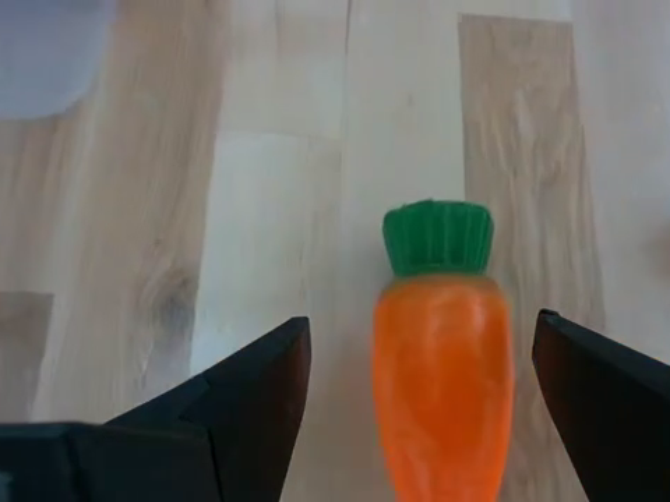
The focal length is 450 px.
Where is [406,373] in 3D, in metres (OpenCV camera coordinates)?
(0.018, 0.030, 0.110)

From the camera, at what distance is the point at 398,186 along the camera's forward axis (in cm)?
15.8

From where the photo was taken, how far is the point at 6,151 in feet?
0.534

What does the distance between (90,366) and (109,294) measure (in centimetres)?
2.2

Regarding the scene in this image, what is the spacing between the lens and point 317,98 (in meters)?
0.167

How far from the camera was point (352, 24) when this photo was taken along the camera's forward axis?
0.176 m

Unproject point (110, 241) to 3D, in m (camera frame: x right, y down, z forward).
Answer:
(-0.072, -0.003, 0.154)

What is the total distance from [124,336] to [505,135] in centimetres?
14.6

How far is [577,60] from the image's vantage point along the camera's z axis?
0.560ft

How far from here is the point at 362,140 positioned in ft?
0.533

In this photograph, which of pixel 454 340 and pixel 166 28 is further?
pixel 166 28

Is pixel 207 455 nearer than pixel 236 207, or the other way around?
pixel 207 455

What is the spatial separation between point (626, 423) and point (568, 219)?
0.333 feet

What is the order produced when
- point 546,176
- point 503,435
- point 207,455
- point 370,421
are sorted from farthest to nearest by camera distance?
point 546,176 → point 370,421 → point 503,435 → point 207,455

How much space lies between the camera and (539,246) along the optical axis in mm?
151

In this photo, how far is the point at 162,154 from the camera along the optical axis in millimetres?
162

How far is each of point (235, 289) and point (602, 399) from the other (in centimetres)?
10.9

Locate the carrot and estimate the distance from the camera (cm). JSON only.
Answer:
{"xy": [441, 350], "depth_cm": 10.8}
